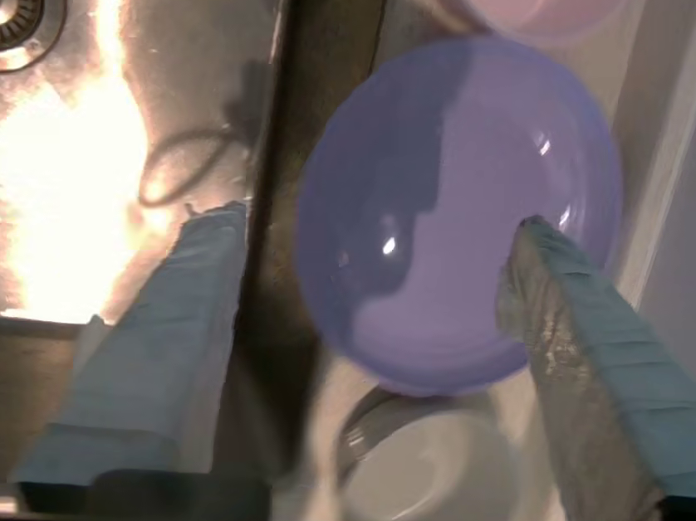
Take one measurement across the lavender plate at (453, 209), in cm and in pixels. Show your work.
Physical size ≈ 20.3 cm
Opposite edges: (339, 351), (566, 69)
Apparent size = √((566 − 339)² + (351 − 69)²) = 362 px
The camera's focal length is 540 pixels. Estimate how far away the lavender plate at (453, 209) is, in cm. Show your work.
Distance = focal length × physical size ÷ apparent size = 540 × 20.3 ÷ 362 = 30.3 cm
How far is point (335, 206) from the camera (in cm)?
29.7
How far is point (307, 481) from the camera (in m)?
0.350
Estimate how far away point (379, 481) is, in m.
0.355
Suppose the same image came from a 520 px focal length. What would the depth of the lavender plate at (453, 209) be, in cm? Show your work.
Distance = focal length × physical size ÷ apparent size = 520 × 20.3 ÷ 362 = 29.2 cm
